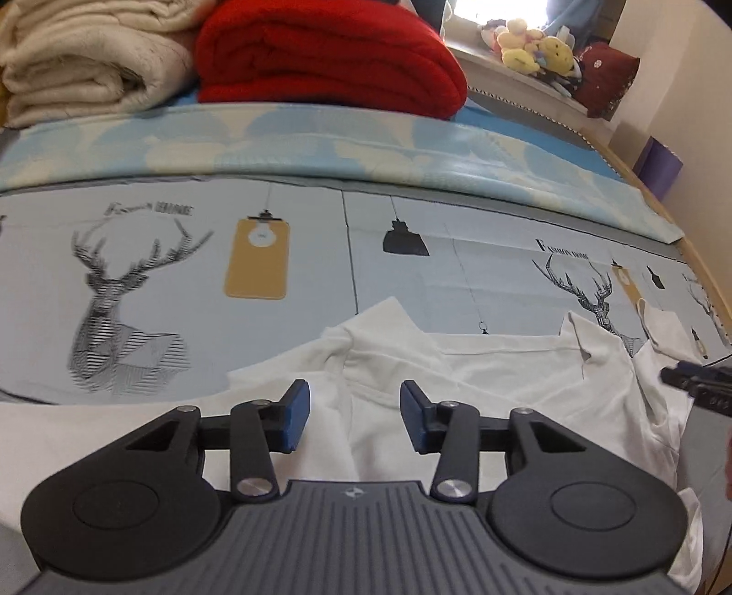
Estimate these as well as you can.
the point at (464, 230) depth from viewpoint (cm): 44.7
direct distance the point at (303, 371)–the point at (370, 321) (cm): 8.4
straight-line distance the point at (390, 294) to the point at (292, 91) (cm): 50.2
the point at (370, 321) camera range (cm): 31.3
the point at (303, 371) depth value (cm): 26.0
